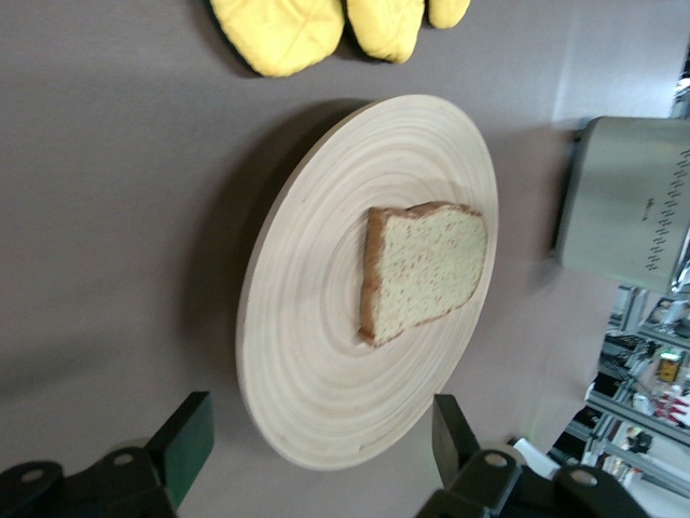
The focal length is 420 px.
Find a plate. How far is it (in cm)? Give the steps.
Position in the image: (329, 399)
Endpoints: (292, 460), (442, 99)
Span in the image = √((442 − 292)² + (460 − 99)²) = 391 px
Actual span ≈ 27.8 cm
Distance from the camera = focal length × actual span / span in the image = 420 × 27.8 / 391 = 29.9 cm
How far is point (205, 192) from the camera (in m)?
0.24
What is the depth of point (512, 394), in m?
0.77
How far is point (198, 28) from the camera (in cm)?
21.3
